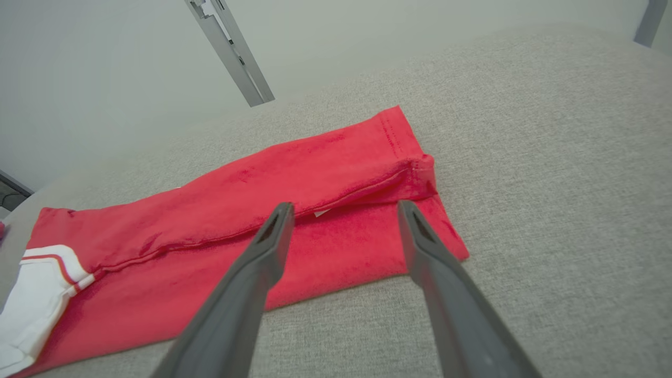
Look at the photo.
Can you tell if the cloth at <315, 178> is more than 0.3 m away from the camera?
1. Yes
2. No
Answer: 2
